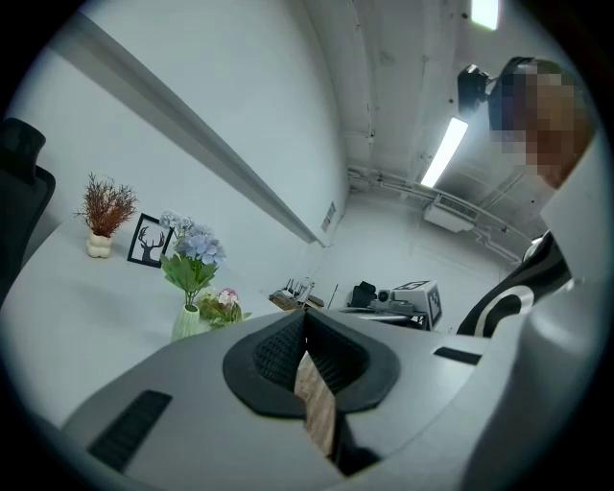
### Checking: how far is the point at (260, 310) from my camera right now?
64.4 centimeters

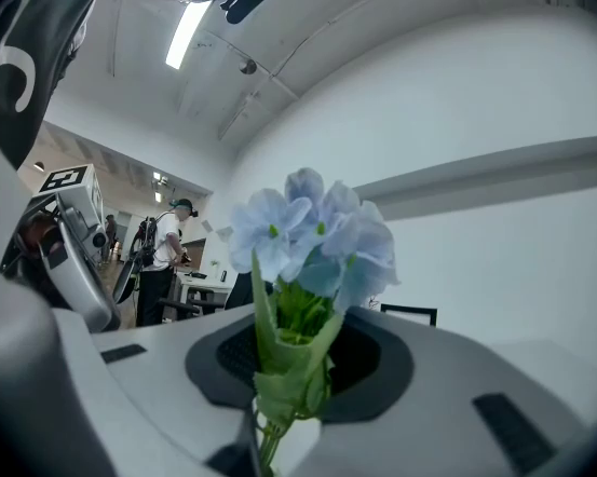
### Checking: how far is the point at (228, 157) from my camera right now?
266.2 centimeters

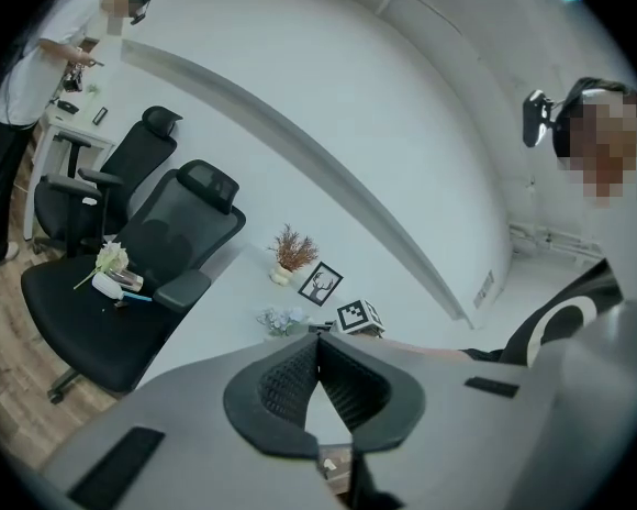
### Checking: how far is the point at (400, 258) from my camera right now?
135.2 centimeters

